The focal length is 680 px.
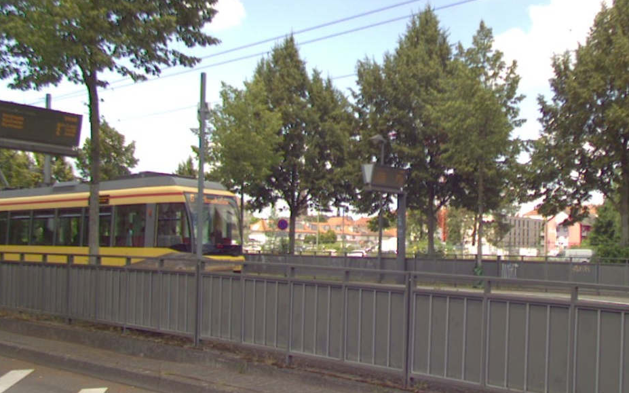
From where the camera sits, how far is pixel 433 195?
34.4 m

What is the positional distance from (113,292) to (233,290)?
2332 mm

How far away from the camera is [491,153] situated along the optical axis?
1770 cm

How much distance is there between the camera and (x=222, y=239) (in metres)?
20.6

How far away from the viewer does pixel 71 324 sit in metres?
9.28

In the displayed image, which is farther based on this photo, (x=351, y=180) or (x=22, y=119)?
(x=351, y=180)

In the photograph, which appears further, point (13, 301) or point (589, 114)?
point (589, 114)

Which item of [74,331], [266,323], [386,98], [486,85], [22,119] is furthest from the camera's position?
[386,98]

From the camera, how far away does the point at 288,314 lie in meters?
6.55

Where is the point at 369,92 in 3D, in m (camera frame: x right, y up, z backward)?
(2.70, 4.80, -32.57)

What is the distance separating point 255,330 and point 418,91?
83.6ft

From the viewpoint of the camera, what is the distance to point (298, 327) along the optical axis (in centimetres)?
641

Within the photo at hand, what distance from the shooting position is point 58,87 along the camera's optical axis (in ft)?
37.7

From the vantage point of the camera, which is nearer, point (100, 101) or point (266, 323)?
point (266, 323)

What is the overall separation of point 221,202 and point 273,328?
45.7ft

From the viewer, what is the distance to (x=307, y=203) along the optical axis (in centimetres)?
4046

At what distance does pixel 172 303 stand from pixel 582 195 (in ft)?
80.4

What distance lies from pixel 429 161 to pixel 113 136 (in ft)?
49.8

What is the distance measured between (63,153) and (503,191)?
20643 millimetres

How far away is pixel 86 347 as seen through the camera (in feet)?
28.3

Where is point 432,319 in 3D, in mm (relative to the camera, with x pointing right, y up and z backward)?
(957, -962, -5355)

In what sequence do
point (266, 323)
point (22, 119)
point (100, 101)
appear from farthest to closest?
point (22, 119) → point (100, 101) → point (266, 323)

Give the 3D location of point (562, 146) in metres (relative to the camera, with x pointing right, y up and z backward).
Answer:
(10.35, 2.02, -27.50)
